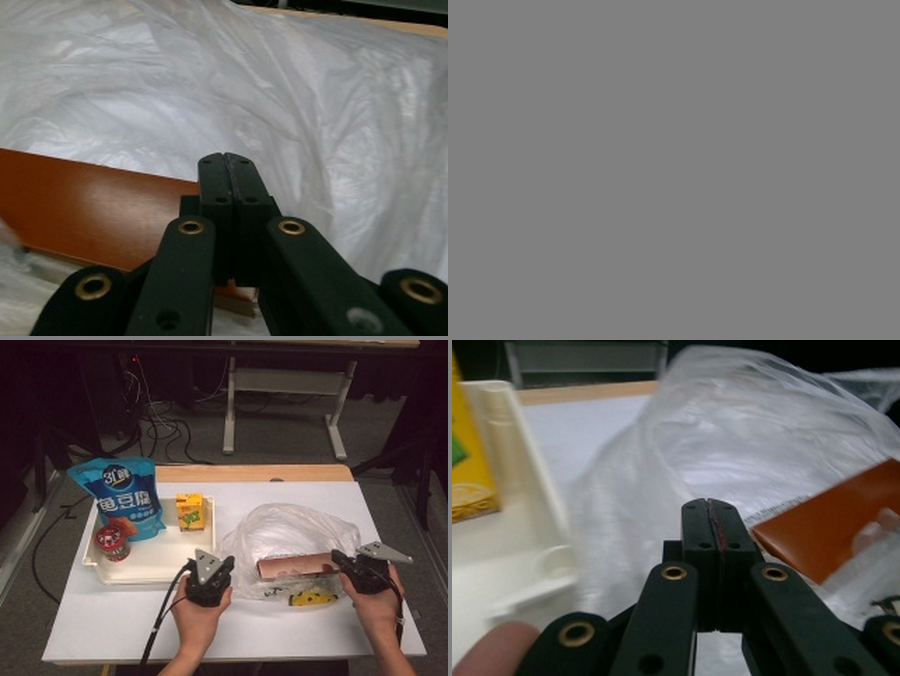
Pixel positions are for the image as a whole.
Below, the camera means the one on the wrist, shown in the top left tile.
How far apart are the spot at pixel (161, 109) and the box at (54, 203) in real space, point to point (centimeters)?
14.3
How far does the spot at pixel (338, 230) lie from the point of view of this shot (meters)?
0.175
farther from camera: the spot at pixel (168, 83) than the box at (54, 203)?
Yes.
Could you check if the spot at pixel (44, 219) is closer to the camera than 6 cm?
No.
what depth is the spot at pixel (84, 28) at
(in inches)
9.1
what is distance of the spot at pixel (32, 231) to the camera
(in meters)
0.120
